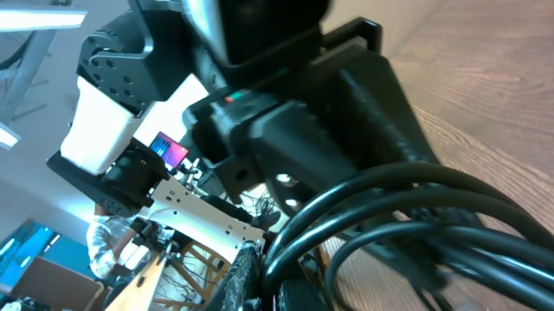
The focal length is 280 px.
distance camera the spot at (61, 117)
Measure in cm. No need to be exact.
401 cm
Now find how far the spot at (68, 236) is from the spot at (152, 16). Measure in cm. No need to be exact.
567 cm
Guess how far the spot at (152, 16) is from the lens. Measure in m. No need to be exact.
0.18 m
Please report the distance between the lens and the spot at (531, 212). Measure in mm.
344 mm
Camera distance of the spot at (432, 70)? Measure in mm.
684 mm
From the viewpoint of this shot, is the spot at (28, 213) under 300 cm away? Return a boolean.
false
